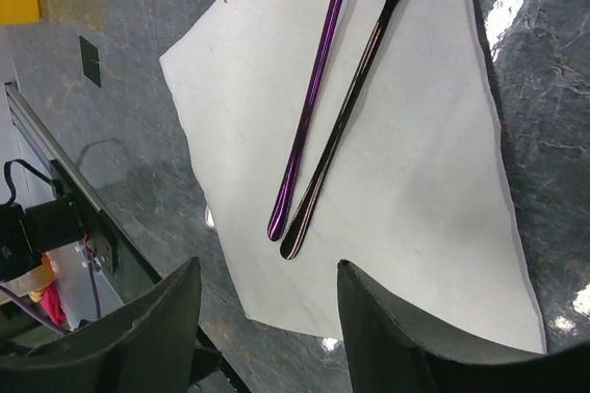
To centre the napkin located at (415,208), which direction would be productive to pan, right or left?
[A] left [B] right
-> B
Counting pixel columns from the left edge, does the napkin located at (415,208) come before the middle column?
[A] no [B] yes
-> A
